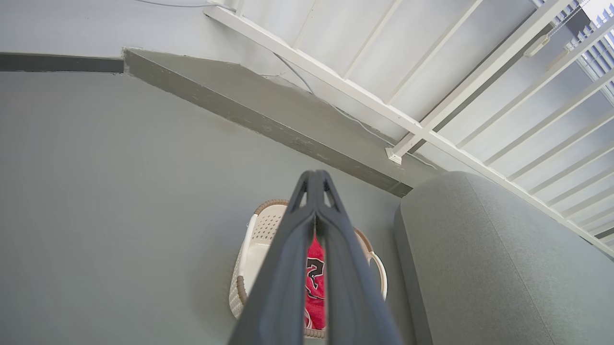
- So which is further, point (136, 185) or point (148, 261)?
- Point (136, 185)
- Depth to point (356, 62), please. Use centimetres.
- Approx. 75.4cm
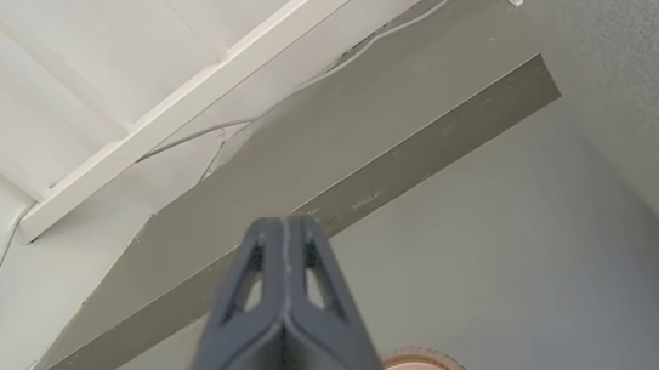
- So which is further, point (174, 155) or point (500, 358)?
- Point (174, 155)
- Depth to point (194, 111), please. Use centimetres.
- Approx. 85.5cm
